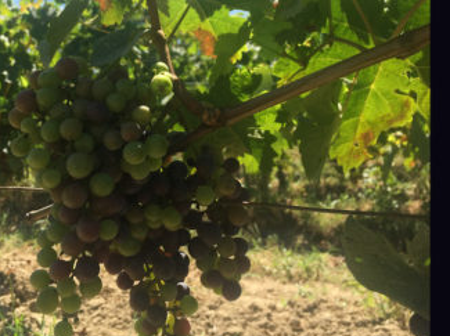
depth to the grape bunch at (128, 206)	19 in
estimated depth of the grape leaf at (373, 111)	25 in
the grape leaf at (373, 111) distance from the grape bunch at (128, 206)	10 in
